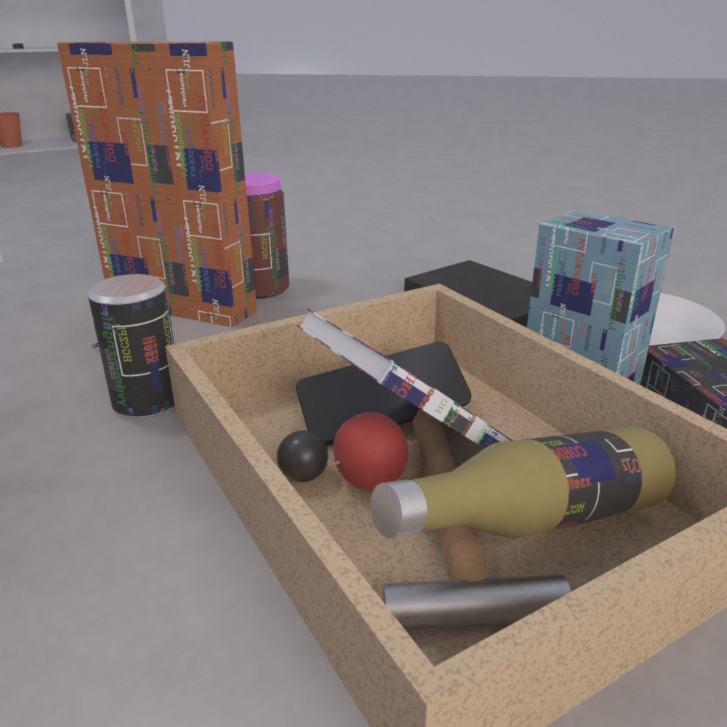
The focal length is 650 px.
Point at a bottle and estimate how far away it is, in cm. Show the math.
Pixel: (533, 485)
Endpoints: (517, 440), (528, 535)
Apparent size = √((528 − 517)² + (535 − 440)²) = 96 px
Physical size ≈ 5.8 cm
Distance from the camera = focal length × physical size ÷ apparent size = 650 × 5.8 ÷ 96 = 39.3 cm
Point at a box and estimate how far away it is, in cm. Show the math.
Pixel: (599, 287)
Endpoints: (533, 279), (656, 306)
Apparent size = √((656 − 533)² + (306 − 279)²) = 126 px
Physical size ≈ 11.5 cm
Distance from the camera = focal length × physical size ÷ apparent size = 650 × 11.5 ÷ 126 = 59.3 cm
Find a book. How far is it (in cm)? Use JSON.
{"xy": [401, 381], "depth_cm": 40.4}
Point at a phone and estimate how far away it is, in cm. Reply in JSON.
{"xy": [366, 395], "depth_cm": 58.4}
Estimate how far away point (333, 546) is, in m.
0.356
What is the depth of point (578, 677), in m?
0.339
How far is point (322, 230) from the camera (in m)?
1.170
